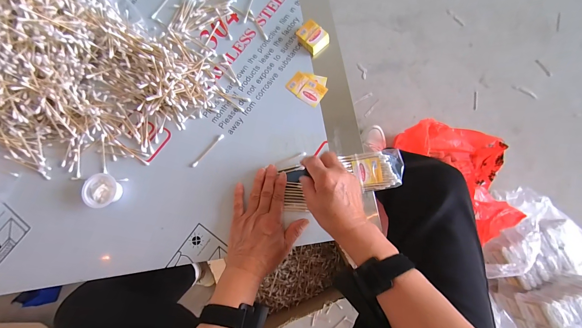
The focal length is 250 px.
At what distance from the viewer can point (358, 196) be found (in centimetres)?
34.5

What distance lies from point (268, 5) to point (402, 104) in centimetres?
62.9

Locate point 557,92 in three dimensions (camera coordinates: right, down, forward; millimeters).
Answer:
(953, -255, 908)

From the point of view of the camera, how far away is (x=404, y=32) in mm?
974

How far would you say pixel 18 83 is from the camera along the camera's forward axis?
0.383 metres

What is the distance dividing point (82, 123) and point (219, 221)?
0.982 feet

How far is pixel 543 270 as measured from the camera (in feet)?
2.091

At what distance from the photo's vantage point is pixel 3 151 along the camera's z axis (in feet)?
1.418

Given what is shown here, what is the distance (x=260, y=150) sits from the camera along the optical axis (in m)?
0.435

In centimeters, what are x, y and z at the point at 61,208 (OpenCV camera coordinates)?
(-38.6, 7.4, 42.6)

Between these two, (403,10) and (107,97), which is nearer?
(107,97)

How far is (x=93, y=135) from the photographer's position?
17.43 inches

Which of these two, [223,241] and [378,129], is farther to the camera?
[378,129]

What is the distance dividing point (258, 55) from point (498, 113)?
0.905 m

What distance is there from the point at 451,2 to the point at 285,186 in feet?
3.643

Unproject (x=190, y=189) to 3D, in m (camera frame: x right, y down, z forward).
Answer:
(-0.168, 0.043, 0.424)

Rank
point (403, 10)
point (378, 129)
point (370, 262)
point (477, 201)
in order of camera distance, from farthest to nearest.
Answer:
point (403, 10) > point (378, 129) > point (477, 201) > point (370, 262)

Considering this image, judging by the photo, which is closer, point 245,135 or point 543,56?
point 245,135

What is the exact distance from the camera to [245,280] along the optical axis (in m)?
0.335

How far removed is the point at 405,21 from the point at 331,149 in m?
0.851

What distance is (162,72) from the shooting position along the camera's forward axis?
1.435 ft

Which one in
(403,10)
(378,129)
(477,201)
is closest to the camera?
(477,201)

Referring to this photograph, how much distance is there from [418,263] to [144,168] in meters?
0.457
